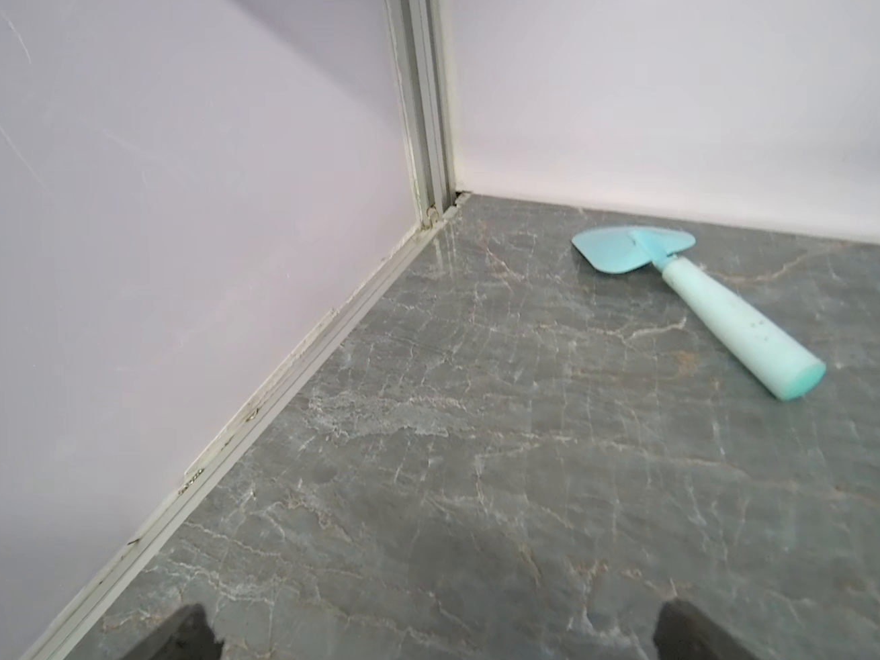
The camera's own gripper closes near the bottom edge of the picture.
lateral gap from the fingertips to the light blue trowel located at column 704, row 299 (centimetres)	16.9 right
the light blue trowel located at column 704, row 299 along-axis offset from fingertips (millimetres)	202
